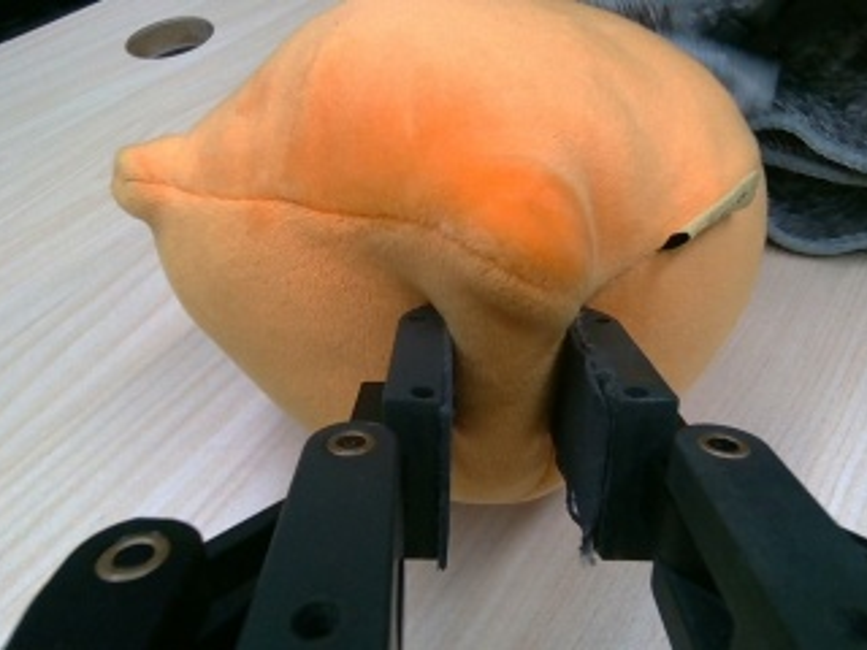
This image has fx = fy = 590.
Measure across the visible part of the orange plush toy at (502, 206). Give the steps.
Actual size ≈ 11.8 cm
Edge pixels: (252, 378), (704, 68)
Apparent size = √((704 − 252)² + (378 − 68)²) = 548 px
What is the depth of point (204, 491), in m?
0.164
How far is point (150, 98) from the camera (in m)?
0.296
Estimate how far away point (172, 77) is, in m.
0.308
